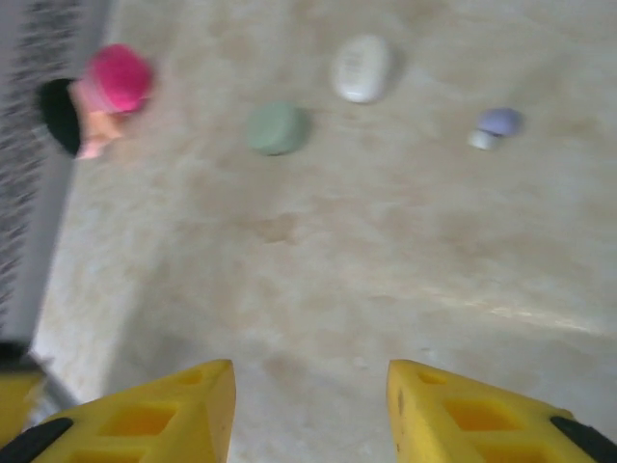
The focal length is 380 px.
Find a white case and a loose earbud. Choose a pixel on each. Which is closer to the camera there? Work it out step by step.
White case: pixel (361, 68), depth ≈ 27.5 cm
Loose earbud: pixel (494, 126), depth ≈ 21.8 cm
Comparison: 21.8 < 27.5
Closer: loose earbud
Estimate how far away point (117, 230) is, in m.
0.52
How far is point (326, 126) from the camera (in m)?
0.31
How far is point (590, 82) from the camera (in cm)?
20.3
